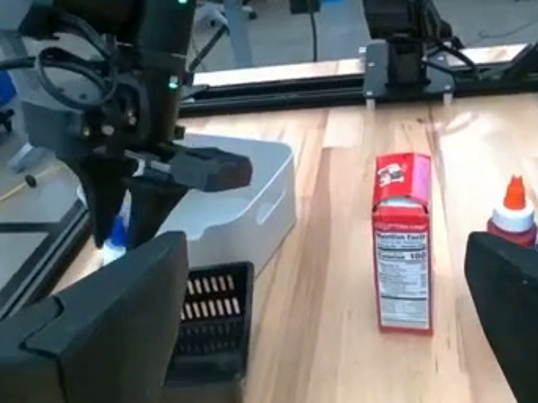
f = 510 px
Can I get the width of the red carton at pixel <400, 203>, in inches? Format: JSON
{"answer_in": 1.4}
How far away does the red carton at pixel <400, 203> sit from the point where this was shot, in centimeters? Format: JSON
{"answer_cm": 33.9}
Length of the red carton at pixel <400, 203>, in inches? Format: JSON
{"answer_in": 5.4}
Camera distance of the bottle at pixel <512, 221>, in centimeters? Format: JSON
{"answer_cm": 35.8}
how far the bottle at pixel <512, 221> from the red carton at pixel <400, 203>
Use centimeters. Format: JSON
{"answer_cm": 8.7}
